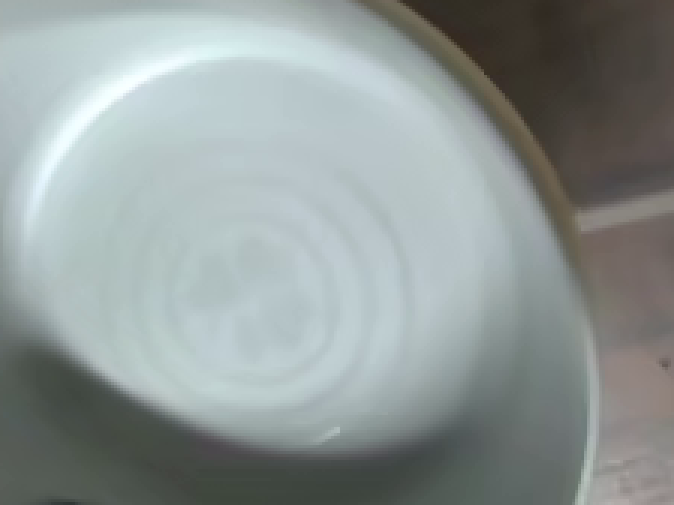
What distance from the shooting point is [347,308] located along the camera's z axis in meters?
0.17

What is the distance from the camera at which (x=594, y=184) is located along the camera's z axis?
18.2 centimetres

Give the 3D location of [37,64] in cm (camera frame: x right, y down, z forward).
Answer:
(-4.7, -3.0, 15.6)

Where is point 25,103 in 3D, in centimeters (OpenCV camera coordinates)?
(-5.0, -2.4, 16.0)

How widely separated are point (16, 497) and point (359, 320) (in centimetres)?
6.4

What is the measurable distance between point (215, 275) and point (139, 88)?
35 mm

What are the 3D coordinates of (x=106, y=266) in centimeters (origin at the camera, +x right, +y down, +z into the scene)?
(-4.0, 0.2, 17.5)

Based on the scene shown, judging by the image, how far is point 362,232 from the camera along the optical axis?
6.60 inches

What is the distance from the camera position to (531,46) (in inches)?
7.04

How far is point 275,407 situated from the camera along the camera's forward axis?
0.584 ft

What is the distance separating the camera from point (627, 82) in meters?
0.18

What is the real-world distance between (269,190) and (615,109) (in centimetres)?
6.5

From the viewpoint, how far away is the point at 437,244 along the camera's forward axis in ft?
0.54

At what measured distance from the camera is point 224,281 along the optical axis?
0.577ft

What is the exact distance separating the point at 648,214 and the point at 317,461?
76 mm

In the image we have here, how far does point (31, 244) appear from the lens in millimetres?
172

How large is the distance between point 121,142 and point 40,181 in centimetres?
1.5
